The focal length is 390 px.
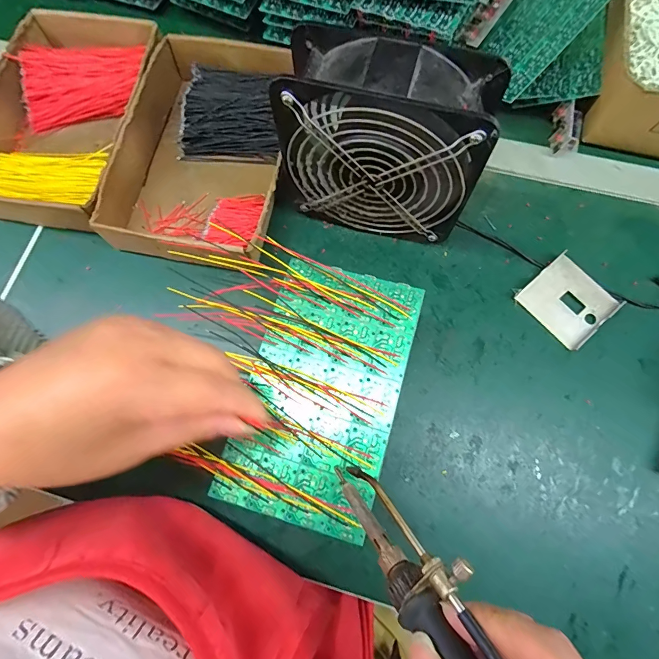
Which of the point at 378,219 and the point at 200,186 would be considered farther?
the point at 200,186

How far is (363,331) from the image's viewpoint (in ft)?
0.919

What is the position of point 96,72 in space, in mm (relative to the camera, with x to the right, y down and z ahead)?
(-248, -274, 413)

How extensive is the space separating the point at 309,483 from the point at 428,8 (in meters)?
0.433

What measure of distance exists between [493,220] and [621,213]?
0.125 m

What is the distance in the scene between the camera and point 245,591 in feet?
0.785

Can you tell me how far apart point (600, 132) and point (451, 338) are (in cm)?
26.9

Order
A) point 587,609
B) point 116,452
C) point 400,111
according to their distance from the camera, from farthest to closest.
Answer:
point 587,609 → point 400,111 → point 116,452

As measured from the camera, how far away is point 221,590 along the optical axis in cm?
23.5

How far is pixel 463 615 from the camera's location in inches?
5.97

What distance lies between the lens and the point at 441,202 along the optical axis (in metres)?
0.309

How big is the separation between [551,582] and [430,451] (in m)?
0.129

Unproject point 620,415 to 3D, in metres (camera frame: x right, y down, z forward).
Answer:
(0.246, 0.073, 0.327)

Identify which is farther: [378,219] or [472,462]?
[378,219]

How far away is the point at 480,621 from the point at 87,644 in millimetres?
185

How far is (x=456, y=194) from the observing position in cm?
29.6

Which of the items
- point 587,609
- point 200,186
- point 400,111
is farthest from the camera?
point 200,186

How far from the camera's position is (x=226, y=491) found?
0.252 metres

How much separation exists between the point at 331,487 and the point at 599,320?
0.280 meters

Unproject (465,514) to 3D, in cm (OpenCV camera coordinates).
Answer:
(10.9, 14.8, 31.0)

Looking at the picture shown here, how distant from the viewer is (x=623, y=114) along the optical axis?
0.370 m

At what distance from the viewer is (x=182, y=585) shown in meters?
0.199

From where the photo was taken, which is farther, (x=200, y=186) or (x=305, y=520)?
(x=200, y=186)
